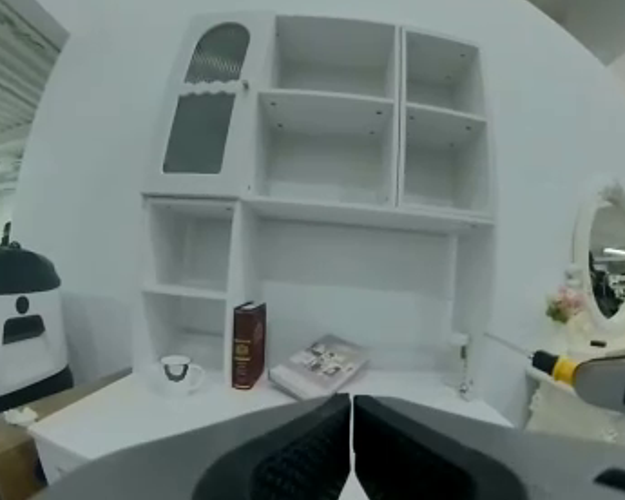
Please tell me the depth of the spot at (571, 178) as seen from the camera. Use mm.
860 millimetres

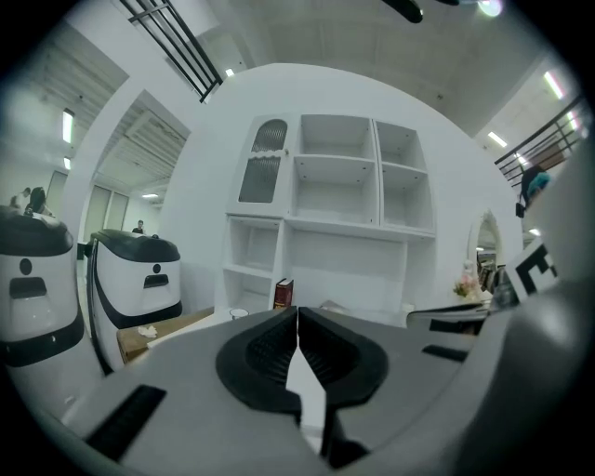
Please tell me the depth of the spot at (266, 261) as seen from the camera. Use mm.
836 millimetres

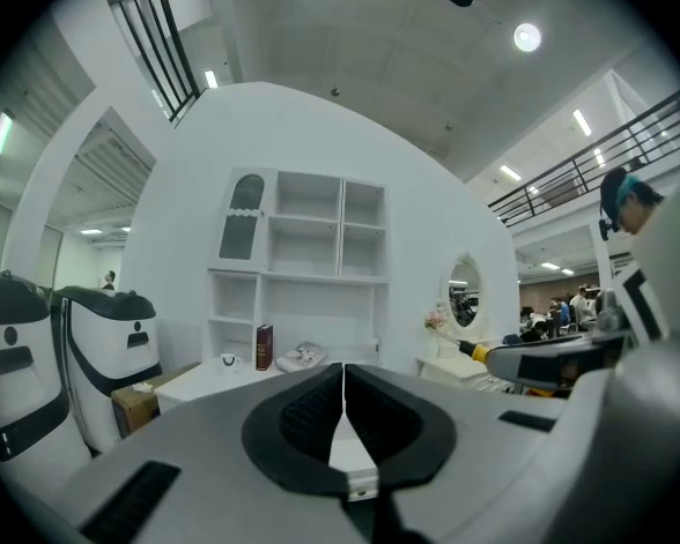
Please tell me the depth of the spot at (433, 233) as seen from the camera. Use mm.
1338 millimetres

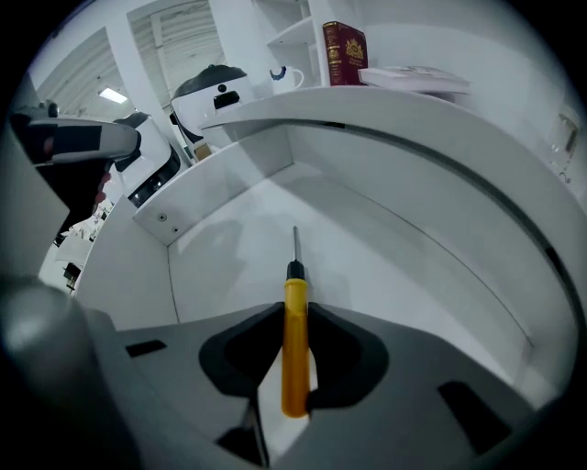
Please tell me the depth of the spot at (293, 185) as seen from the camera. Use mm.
221 millimetres

